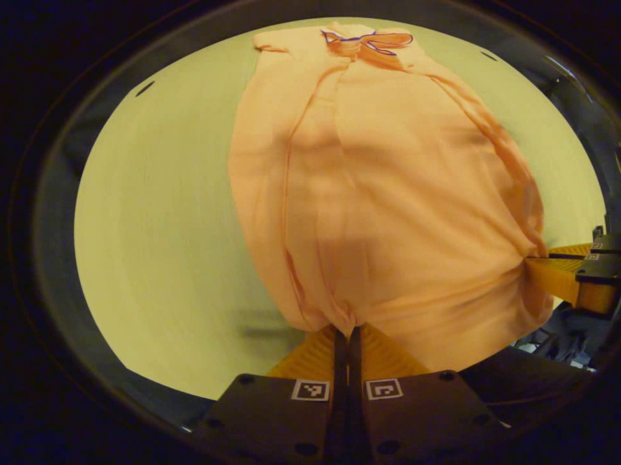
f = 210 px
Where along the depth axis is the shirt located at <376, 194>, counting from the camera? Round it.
The depth of the shirt located at <376, 194> is 13 cm.
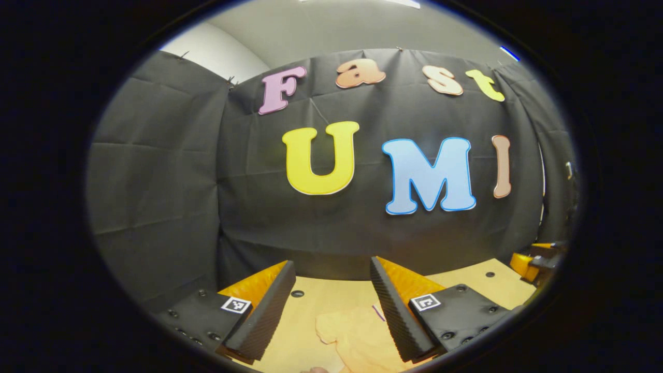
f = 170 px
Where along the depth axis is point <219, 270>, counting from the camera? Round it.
The depth of point <219, 270> is 78 cm.
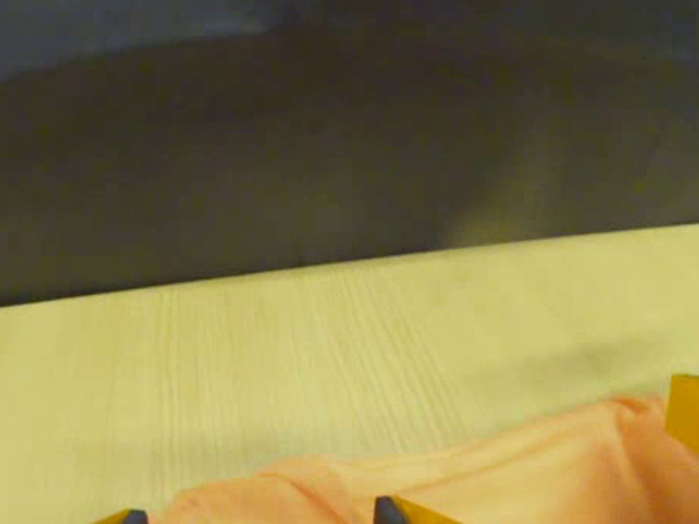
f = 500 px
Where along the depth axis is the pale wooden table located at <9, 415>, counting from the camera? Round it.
The depth of the pale wooden table located at <9, 415> is 23 cm.
